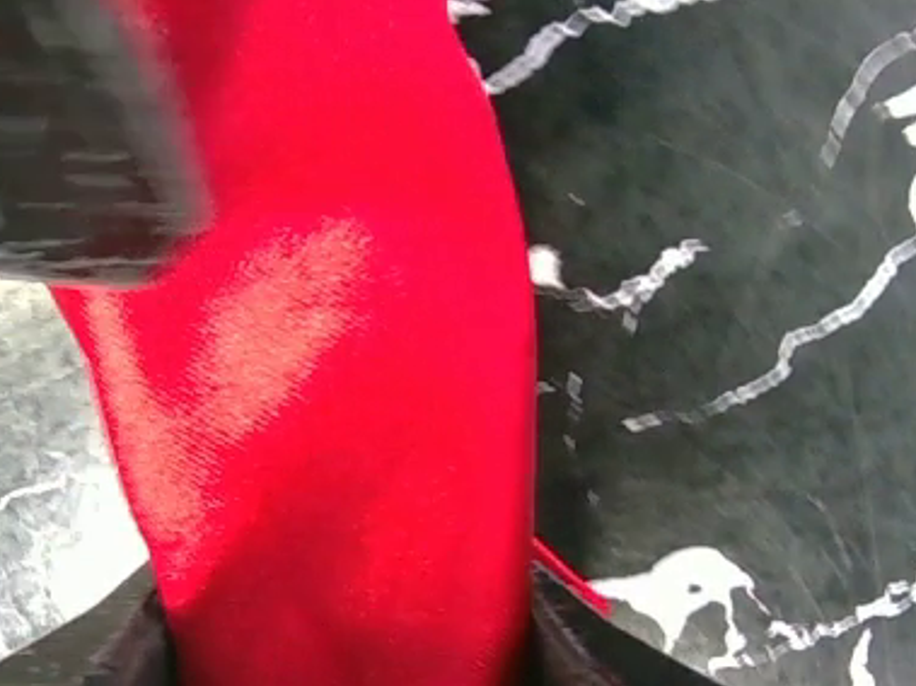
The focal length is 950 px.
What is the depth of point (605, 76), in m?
0.136
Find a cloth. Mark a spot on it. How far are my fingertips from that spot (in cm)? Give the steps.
Where the fingertips would meet: at (348, 568), depth ≈ 14.9 cm
Cloth: at (315, 392), depth ≈ 10.2 cm
Ahead = object depth − fingertip depth = 10.2 − 14.9 = -4.7 cm
Right of the fingertips ≈ -0.3 cm
Down from the fingertips ≈ -2.5 cm
Straight-line distance = √(ahead² + right² + down²) = √((-4.7)² + (-0.3)² + (-2.5)²) = 5.3 cm
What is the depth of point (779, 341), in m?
0.142
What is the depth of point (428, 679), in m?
0.107
